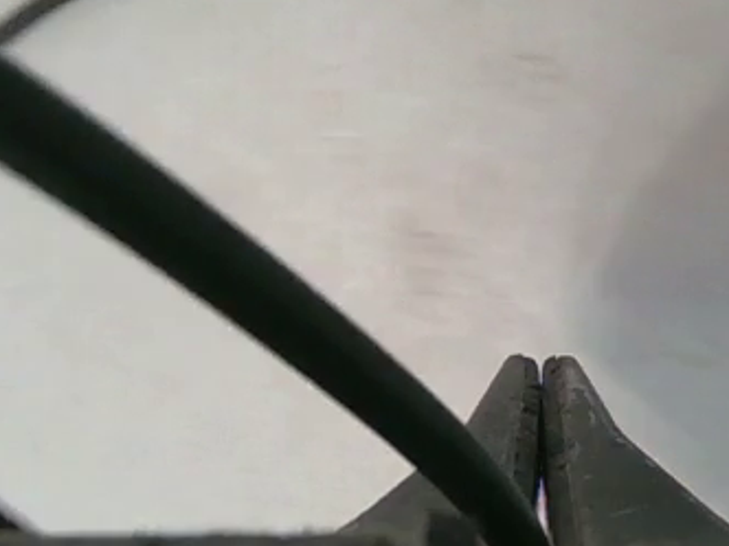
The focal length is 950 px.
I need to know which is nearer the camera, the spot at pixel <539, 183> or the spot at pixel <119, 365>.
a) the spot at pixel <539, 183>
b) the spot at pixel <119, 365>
a)

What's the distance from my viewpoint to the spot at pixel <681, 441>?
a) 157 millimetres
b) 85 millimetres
a)

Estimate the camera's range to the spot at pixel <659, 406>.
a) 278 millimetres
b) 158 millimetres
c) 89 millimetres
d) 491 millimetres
b)

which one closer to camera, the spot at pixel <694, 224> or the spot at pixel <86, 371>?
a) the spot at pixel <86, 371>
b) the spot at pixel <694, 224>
b)

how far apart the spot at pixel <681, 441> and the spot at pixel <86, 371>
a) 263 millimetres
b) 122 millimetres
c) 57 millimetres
b)

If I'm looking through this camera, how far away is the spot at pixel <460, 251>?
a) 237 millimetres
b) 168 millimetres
b)

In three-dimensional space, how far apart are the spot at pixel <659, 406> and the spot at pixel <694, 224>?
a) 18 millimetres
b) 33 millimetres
b)

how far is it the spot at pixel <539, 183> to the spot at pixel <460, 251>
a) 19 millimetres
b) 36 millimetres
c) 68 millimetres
a)

